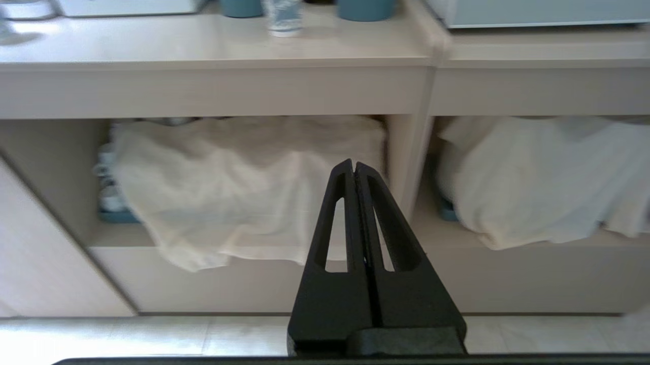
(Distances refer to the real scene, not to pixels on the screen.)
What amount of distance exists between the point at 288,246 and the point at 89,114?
1.653 ft

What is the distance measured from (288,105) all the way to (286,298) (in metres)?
0.67

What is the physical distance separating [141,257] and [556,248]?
1.10 meters

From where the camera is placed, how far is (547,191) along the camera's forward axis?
2.636 feet

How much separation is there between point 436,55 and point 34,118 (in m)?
0.71

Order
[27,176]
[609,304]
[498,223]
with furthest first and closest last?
[609,304], [498,223], [27,176]

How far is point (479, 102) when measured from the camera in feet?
1.85

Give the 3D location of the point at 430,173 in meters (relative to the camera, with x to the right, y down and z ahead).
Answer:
(0.323, -0.040, 1.021)

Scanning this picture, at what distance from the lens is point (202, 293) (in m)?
1.01

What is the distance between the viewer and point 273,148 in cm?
81.1

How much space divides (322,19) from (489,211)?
24.15 inches

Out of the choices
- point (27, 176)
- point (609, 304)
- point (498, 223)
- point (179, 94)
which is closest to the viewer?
point (179, 94)

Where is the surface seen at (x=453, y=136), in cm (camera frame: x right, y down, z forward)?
(31.2, -12.2, 80.8)

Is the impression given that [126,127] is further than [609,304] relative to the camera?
No

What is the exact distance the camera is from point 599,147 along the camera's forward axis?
2.439ft

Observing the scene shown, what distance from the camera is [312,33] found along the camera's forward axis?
1.963 feet

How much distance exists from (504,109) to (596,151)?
358 mm

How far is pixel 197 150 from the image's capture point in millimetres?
832

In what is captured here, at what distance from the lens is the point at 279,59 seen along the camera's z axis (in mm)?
513

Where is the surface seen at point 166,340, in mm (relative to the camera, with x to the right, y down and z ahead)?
(-519, 505, 1062)

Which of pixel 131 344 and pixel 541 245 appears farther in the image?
pixel 131 344

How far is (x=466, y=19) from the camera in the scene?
0.57m

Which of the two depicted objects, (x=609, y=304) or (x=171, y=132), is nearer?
(x=171, y=132)
